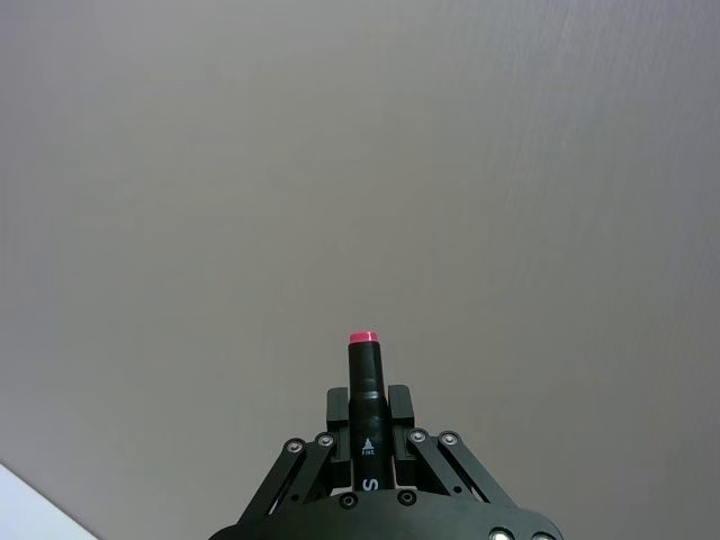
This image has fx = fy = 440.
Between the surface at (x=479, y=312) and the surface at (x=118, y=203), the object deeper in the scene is the surface at (x=118, y=203).
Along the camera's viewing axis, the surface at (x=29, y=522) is 14 inches out.
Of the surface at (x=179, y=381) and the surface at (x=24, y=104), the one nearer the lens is the surface at (x=179, y=381).
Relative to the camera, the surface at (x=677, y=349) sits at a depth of 9 inches.
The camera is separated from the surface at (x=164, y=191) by 14 inches.
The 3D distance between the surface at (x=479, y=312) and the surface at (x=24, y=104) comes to 18 inches.
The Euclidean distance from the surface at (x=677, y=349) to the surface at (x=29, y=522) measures 19 inches.
